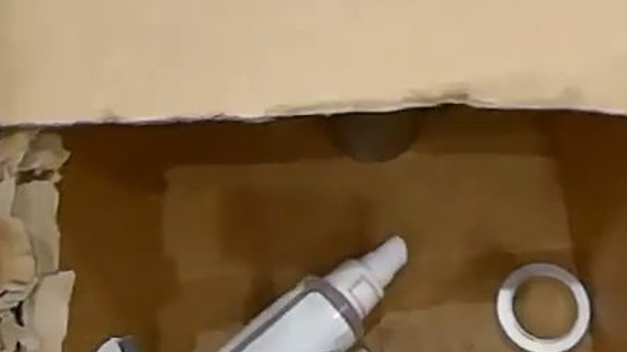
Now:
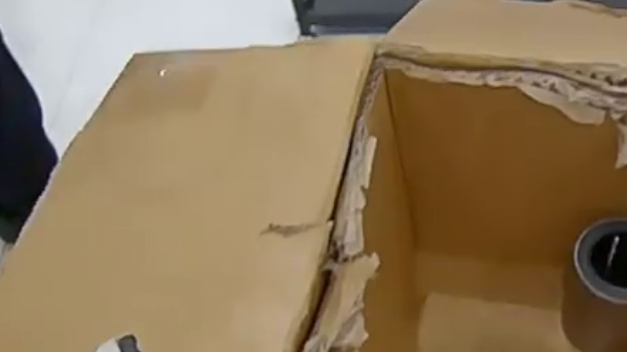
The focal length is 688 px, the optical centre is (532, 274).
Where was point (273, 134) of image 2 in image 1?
out of view
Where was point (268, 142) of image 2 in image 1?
out of view
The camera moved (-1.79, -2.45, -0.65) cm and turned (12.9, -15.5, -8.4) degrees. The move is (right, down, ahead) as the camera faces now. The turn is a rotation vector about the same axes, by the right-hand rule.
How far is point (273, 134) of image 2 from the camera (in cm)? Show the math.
In image 1: out of view, so can't triangulate
Estimated depth ≈ 26.6 cm
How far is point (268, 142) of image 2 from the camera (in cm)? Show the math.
In image 1: out of view, so can't triangulate
Estimated depth ≈ 26.4 cm
